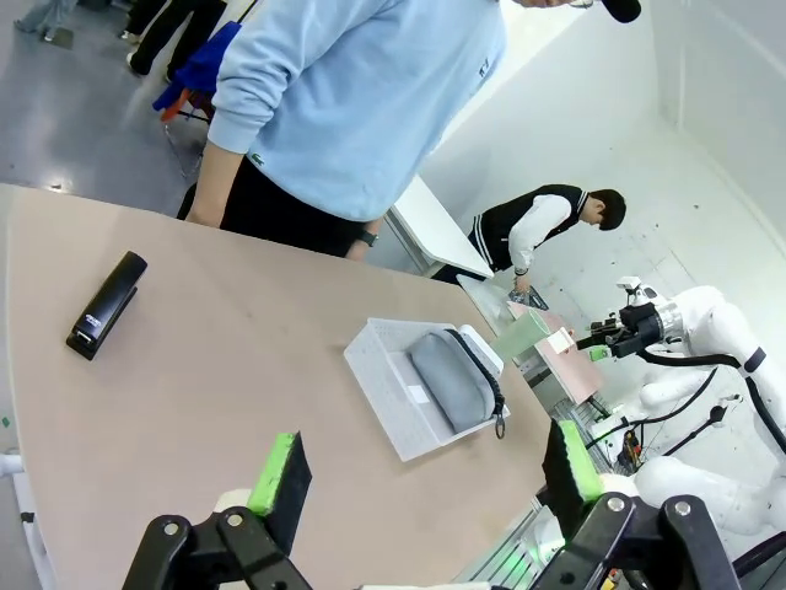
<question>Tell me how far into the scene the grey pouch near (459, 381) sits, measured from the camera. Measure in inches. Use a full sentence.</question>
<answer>The grey pouch near (459, 381) appears at a camera distance of 30.0in.</answer>
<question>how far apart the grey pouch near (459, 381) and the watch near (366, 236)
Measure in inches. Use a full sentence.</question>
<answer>The Euclidean distance from the grey pouch near (459, 381) to the watch near (366, 236) measures 15.2in.</answer>
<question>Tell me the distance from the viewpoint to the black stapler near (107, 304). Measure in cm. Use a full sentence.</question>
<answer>Looking through the camera, the black stapler near (107, 304) is about 36.2cm away.</answer>
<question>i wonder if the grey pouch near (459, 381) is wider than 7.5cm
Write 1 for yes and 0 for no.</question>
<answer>1</answer>
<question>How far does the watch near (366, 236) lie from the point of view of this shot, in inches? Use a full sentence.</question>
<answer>The camera sees the watch near (366, 236) at a depth of 37.9in.</answer>
